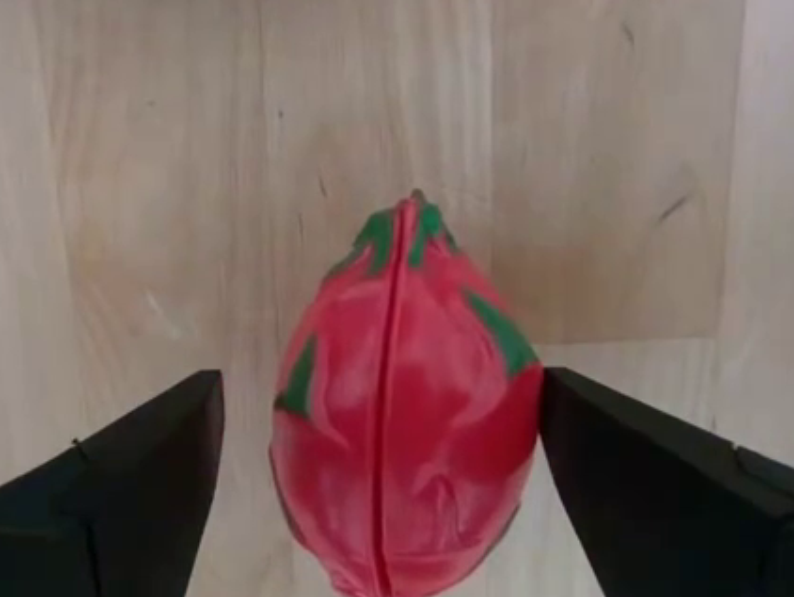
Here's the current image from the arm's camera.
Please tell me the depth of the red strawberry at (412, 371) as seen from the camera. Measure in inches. 4 in.
